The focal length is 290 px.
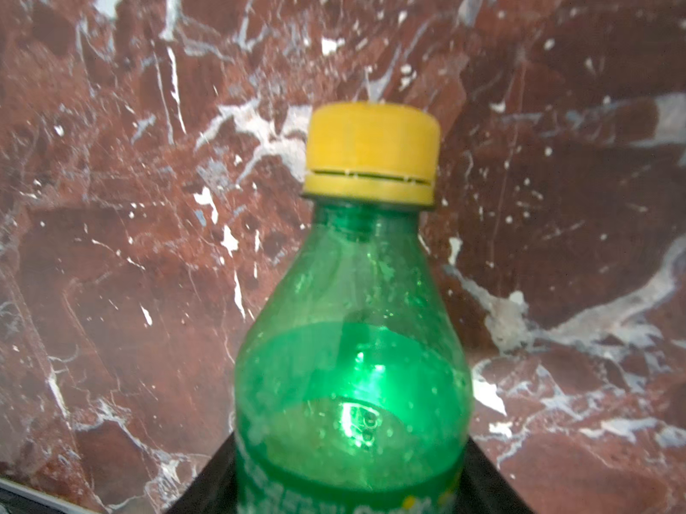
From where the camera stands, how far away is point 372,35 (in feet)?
0.359

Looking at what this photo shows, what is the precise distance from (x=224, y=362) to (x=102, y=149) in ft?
0.436

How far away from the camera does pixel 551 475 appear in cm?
12.2

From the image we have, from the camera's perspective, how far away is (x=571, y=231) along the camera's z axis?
0.102m

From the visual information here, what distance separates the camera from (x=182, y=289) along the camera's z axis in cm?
16.8

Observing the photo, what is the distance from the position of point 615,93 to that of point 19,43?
0.289 meters

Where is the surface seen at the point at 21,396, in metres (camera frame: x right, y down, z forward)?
(-0.287, 0.116, 0.259)

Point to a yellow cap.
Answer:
[371, 153]

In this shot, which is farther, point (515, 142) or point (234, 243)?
point (234, 243)

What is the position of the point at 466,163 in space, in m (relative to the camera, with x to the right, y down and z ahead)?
(0.046, -0.033, 0.108)

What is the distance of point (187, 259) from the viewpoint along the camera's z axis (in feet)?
0.532

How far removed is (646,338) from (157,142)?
226 mm

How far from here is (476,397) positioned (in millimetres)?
125

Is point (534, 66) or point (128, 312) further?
point (128, 312)

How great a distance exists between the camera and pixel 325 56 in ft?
0.382

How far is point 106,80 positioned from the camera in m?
0.154

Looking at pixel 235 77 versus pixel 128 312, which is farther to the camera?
pixel 128 312

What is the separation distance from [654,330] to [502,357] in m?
0.049
